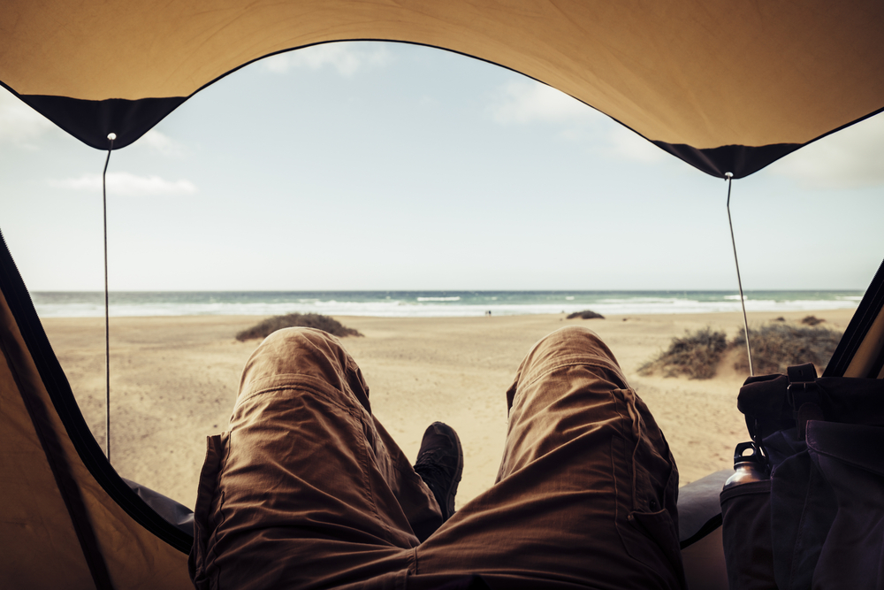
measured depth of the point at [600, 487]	70.9 cm
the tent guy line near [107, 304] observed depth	101.6 cm
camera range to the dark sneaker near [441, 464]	113.1 cm
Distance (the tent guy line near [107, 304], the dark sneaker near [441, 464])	79.8 cm
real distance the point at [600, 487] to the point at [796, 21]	92.0 cm
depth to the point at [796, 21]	90.8 cm
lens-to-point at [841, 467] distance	68.8 cm
